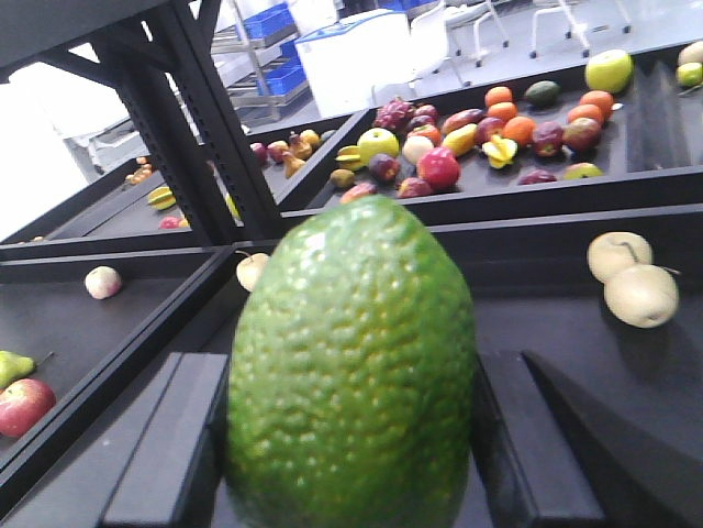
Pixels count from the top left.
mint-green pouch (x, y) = Not visible
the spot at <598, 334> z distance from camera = 0.74 m
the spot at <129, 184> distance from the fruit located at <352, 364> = 2.37 m
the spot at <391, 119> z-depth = 1.62 m
